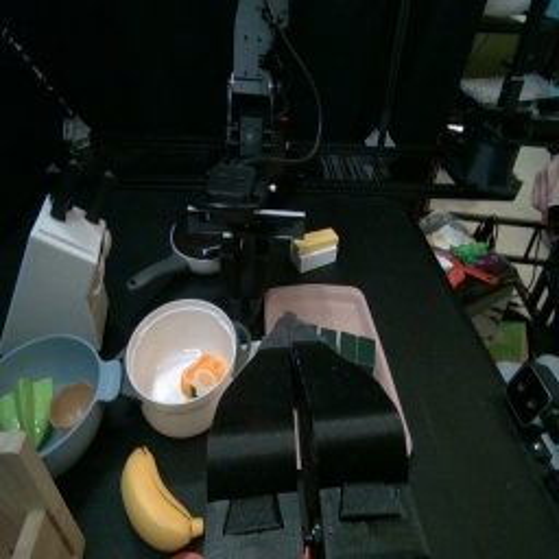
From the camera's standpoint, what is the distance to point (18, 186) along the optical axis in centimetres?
57.5

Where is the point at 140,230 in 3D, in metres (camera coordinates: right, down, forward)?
(-0.235, -0.065, 0.575)

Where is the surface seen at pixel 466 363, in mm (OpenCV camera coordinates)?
(241, 79, 441)

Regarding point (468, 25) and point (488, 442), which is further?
point (468, 25)

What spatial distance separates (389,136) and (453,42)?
7.65 inches

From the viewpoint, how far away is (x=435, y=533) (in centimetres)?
31.5

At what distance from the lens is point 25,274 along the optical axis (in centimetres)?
33.9

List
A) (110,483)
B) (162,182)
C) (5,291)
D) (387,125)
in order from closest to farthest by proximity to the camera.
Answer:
(110,483)
(5,291)
(162,182)
(387,125)

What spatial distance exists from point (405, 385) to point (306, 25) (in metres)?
0.590

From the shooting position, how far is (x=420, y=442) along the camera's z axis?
37.1 cm

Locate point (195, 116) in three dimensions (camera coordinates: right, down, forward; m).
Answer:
(-0.194, -0.282, 0.776)

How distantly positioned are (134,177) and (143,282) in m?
0.296

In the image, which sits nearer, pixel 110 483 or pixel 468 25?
pixel 110 483

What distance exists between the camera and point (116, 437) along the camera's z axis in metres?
0.351

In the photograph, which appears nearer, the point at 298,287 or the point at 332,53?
the point at 298,287

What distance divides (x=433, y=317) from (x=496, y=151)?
0.376 metres

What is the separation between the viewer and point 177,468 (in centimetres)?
33.6

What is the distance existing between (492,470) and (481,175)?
20.14 inches

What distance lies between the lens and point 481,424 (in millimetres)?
387

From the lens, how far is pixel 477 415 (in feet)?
1.295

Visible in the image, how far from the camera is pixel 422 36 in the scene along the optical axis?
744 millimetres

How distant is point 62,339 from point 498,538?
1.471 ft

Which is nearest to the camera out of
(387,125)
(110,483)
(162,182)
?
(110,483)
